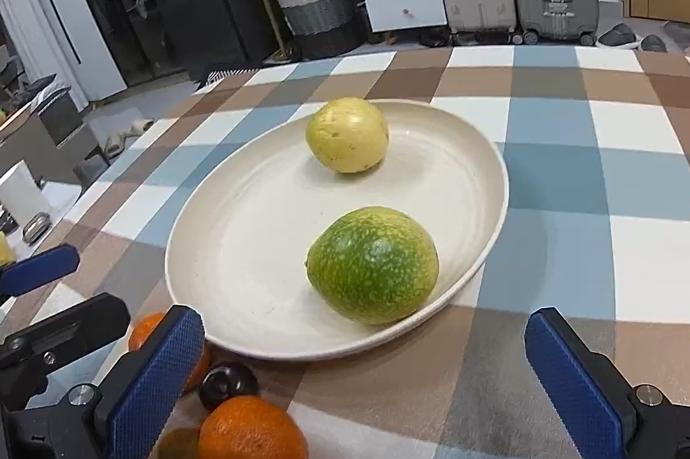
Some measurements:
In the frame, the yellow fruit seen at (x=347, y=133) relative to the dark round fruit seen at (x=227, y=380) is on the right.
toward the green-yellow fruit seen at (x=372, y=265), the camera-relative depth direction for the yellow fruit seen at (x=347, y=133): closer
toward the dark round fruit seen at (x=227, y=380), the camera-relative depth direction for the cream plate seen at (x=245, y=231): closer
Moving the green-yellow fruit seen at (x=372, y=265) over to the cream plate seen at (x=245, y=231) requires a horizontal shift in the frame to the left.
Sliding the dark round fruit seen at (x=227, y=380) over to the cream plate seen at (x=245, y=231) would move it in the image in this vertical direction: up.
The green-yellow fruit seen at (x=372, y=265) is the target; the vertical direction the yellow fruit seen at (x=347, y=133) needs to travel in the image is down.
